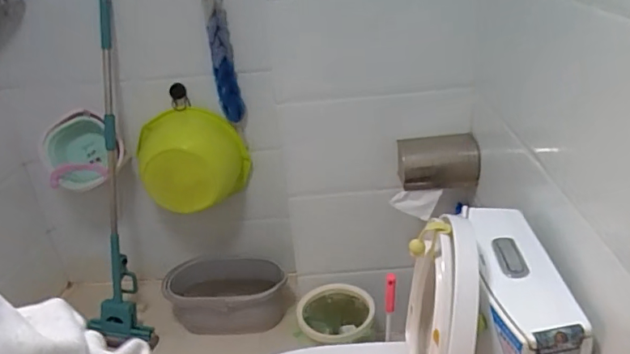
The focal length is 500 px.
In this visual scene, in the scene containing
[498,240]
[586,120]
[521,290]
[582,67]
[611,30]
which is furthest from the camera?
[586,120]

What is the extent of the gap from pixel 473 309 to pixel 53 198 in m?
1.61

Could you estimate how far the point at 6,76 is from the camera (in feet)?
5.70

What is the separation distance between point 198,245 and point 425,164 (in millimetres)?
956

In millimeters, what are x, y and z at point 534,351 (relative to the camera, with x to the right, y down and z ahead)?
(303, 240, 689)

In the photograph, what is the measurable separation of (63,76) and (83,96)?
0.303 feet

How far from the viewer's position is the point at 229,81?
1614 mm

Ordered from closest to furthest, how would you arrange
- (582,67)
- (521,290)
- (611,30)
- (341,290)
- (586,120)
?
(521,290)
(611,30)
(582,67)
(586,120)
(341,290)

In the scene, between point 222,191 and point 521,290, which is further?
point 222,191

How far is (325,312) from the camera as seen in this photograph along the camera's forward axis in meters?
1.56

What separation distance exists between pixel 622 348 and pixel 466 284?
0.810 ft

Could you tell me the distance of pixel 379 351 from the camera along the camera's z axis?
1.16 m

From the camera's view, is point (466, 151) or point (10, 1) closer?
point (466, 151)

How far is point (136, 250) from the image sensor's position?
1840 mm

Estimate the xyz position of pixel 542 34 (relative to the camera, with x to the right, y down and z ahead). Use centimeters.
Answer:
(52.3, -32.7, 113.4)

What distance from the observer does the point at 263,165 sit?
1787 millimetres

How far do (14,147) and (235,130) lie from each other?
845mm

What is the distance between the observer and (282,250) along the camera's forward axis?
1815mm

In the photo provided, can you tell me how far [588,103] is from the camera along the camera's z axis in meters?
1.29

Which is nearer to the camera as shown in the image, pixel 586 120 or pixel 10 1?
pixel 586 120

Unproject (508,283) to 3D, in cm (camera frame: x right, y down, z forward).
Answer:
(31.0, 17.0, 80.1)

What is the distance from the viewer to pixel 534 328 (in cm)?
70.8

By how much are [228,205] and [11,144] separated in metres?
0.82
